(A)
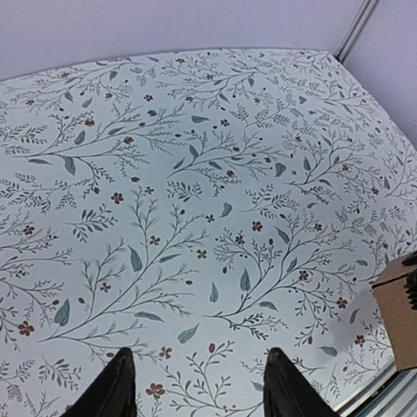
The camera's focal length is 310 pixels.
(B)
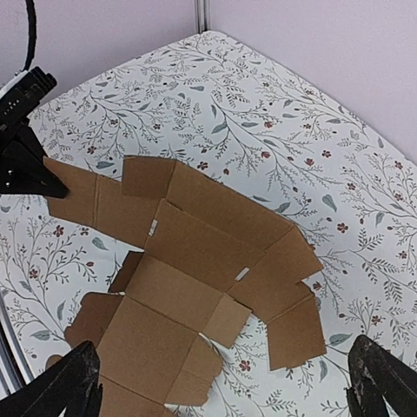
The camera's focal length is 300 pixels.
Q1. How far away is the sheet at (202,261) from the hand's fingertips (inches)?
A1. 9.0 inches

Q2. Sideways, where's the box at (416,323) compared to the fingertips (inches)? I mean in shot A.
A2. right: 8.7 inches

